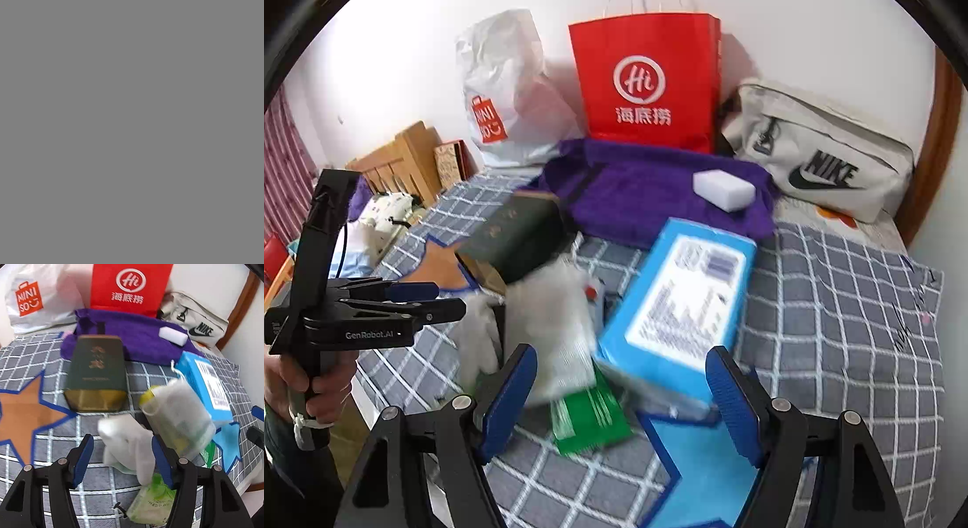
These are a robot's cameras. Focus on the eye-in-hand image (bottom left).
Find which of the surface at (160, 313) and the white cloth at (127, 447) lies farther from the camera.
surface at (160, 313)
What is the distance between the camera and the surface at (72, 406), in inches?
6.5
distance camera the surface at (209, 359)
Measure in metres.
0.392
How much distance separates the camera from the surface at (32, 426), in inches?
5.6
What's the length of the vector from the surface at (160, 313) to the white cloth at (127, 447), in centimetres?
46.3
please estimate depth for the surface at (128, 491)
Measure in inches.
5.2
